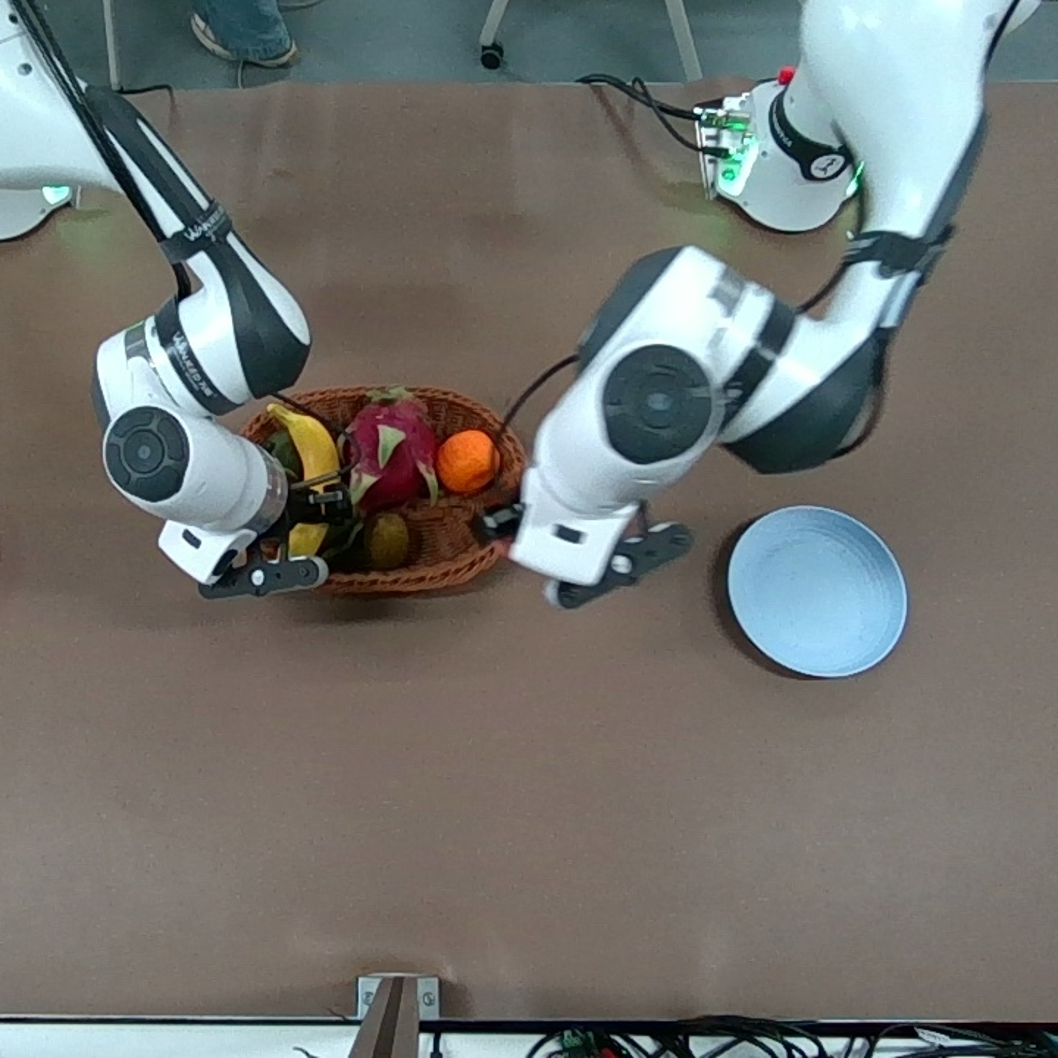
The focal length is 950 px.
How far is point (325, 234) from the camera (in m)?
1.28
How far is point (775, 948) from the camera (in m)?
0.98
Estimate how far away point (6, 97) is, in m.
0.65
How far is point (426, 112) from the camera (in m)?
1.35
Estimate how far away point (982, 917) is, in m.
0.98
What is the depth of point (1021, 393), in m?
1.19
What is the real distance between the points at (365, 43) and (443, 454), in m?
1.82
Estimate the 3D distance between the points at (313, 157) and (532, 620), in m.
0.71
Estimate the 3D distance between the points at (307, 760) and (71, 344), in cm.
61.8
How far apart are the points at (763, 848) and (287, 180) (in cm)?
102.1
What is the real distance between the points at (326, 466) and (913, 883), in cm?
75.2
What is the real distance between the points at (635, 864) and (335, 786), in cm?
32.6
